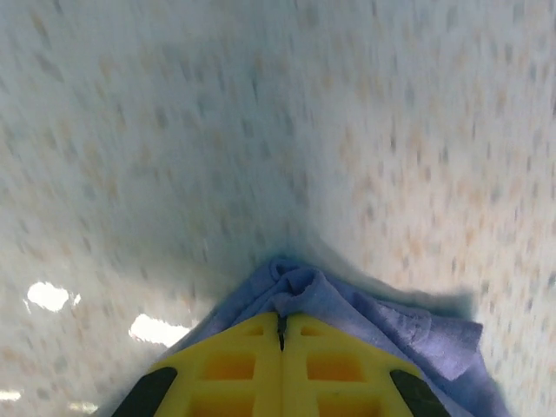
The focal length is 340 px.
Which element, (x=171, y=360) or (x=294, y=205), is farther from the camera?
(x=294, y=205)

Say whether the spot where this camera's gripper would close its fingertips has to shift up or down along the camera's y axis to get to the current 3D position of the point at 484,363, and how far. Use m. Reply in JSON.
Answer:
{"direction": "down", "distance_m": 0.024}

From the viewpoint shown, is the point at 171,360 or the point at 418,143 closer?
the point at 171,360

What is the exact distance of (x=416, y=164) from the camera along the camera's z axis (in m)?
0.096

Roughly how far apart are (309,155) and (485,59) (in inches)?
2.12

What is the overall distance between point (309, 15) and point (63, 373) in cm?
11.9

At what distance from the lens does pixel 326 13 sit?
8.0 centimetres

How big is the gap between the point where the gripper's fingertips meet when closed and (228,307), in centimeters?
1.7

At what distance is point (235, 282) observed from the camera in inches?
3.87

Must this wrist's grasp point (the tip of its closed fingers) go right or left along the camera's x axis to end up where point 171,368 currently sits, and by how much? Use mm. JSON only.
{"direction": "left", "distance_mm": 21}

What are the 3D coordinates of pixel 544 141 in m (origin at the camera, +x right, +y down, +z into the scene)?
(0.080, -0.020, 0.101)

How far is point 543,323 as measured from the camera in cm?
12.5

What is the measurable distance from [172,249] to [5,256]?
0.135ft

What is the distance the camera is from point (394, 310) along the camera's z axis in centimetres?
10.8

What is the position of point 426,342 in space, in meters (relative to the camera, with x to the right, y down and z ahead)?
(0.049, 0.044, 0.110)

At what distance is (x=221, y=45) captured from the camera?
0.078 meters

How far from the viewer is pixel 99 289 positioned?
3.63 inches

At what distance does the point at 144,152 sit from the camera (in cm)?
8.3

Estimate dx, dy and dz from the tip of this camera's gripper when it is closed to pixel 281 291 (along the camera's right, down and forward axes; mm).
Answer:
(0, -11, 3)

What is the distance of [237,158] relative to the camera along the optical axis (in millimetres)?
87

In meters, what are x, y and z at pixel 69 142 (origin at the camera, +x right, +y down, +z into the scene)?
(-0.049, -0.016, 0.079)

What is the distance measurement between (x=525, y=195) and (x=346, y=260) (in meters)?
0.061

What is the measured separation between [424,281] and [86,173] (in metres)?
0.104
